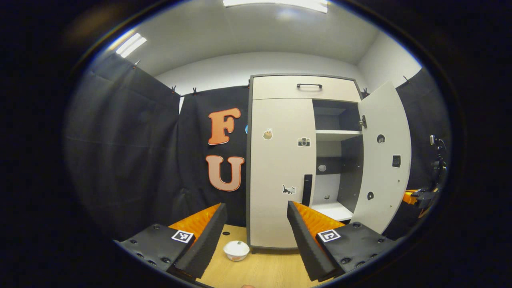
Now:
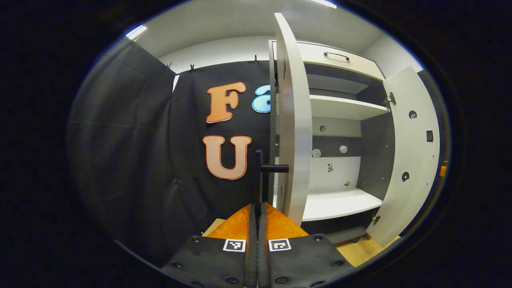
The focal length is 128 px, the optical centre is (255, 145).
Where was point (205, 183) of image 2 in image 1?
[207, 193]
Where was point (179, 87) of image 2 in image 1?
[184, 110]
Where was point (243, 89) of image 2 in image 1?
[238, 114]
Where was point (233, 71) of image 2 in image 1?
[230, 96]
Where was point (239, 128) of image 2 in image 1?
[235, 149]
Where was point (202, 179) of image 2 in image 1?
[205, 190]
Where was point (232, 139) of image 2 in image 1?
[229, 159]
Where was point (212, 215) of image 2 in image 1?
hidden
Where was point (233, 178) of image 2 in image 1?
[230, 190]
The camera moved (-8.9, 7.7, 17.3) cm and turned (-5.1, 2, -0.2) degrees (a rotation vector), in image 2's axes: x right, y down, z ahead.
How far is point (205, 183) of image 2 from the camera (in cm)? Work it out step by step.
In image 1: (207, 193)
Lens distortion: too large to triangulate
Depth ≈ 90.6 cm
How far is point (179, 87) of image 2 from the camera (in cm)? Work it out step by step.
In image 1: (184, 110)
Lens distortion: too large to triangulate
Depth ≈ 87.2 cm
